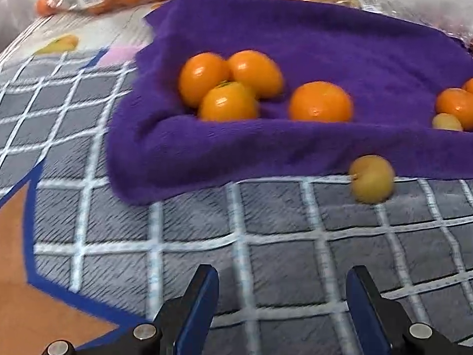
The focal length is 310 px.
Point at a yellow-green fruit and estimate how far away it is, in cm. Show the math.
Location: (370, 178)
Endpoints: (372, 155), (372, 204)
Span in pixels = 204 - 155 = 49 px
Real span ≈ 2.7 cm
Depth = focal length · real span / span in pixels = 310 · 2.7 / 49 = 17.1 cm
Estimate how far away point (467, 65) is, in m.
0.28
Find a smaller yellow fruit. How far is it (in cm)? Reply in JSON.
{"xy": [446, 122], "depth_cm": 21.0}
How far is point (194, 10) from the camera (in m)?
0.24
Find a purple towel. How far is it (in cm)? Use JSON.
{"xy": [338, 47], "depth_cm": 28.4}
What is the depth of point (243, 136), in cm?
14.0
